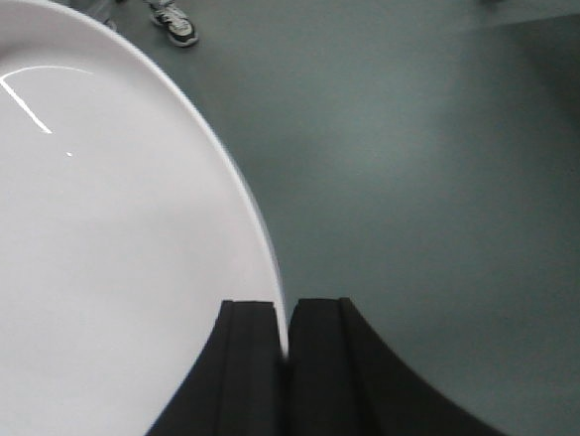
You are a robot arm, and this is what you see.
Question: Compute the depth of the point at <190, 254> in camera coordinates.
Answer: Roughly 0.16 m.

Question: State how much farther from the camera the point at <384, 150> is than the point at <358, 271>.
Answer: My estimate is 0.21 m.

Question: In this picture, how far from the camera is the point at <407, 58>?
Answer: Maybe 1.76 m.

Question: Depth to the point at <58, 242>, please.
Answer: Roughly 0.18 m.

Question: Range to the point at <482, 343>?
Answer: The camera is 1.21 m from the point at <482, 343>.

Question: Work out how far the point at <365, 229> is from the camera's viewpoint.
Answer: The depth is 1.39 m.

